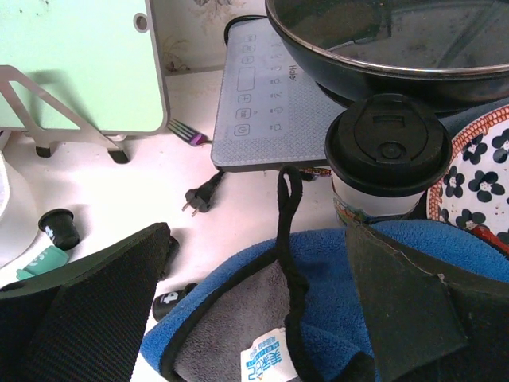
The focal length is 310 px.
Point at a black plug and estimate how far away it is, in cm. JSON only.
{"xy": [199, 196], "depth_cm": 33.8}
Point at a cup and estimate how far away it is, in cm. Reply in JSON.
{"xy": [390, 147], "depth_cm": 21.2}
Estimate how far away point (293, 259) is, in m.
0.213
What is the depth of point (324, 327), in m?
0.193
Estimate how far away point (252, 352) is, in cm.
17.6
